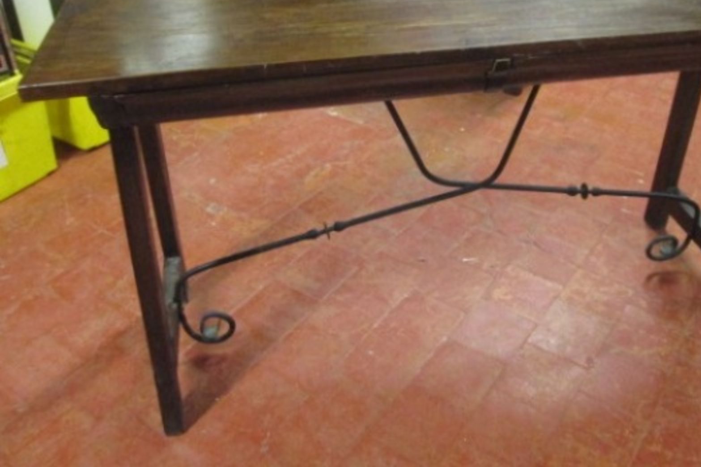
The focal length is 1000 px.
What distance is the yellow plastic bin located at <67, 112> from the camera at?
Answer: 2.97 meters.
